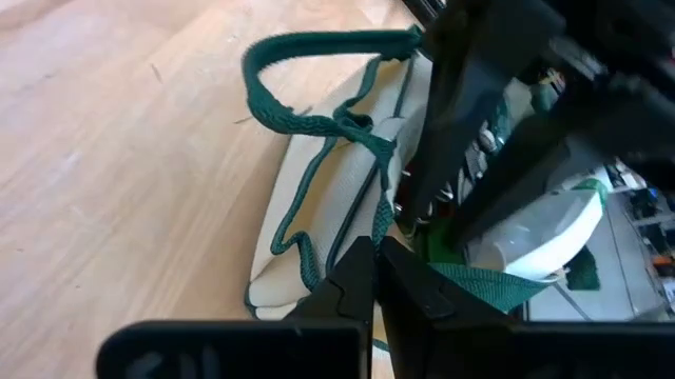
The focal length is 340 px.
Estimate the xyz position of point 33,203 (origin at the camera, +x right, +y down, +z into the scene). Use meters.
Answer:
(-0.139, 0.005, 0.154)

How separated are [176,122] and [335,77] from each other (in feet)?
0.558

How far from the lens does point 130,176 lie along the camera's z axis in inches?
7.26

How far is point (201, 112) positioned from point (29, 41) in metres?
0.089

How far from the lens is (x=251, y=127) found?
24.8cm

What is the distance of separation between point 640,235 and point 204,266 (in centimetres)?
582.6

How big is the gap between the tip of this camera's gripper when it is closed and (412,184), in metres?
0.032

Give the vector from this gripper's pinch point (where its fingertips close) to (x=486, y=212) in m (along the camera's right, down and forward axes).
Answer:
(0.043, -0.012, 0.014)

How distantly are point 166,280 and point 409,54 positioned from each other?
0.167 metres

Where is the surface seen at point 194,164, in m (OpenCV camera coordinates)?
(-0.089, -0.017, 0.211)

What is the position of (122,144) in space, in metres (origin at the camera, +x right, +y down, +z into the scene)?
(-0.119, -0.027, 0.187)

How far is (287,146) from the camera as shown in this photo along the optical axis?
26.4cm

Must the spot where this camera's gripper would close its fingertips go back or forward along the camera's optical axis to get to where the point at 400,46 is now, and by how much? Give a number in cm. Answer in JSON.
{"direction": "forward", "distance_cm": 4.7}

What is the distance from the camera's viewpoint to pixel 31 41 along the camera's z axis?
0.174 meters

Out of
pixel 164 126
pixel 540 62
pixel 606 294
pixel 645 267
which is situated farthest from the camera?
pixel 645 267

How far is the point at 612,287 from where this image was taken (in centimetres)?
334.1

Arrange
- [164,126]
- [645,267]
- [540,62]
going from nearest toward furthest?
[540,62] → [164,126] → [645,267]

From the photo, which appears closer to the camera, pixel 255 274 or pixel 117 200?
pixel 117 200

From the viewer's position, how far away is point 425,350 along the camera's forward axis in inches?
2.41

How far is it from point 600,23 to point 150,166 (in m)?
0.211

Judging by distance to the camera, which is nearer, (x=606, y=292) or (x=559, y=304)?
(x=559, y=304)

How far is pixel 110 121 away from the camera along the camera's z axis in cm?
18.7

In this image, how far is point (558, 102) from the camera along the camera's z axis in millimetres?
125

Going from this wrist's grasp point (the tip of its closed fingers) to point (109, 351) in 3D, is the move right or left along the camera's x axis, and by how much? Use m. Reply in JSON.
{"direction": "left", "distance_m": 0.035}

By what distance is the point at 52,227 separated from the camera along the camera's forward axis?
15.6cm

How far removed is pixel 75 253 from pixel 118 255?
0.017 meters

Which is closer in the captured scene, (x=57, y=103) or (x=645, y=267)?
(x=57, y=103)
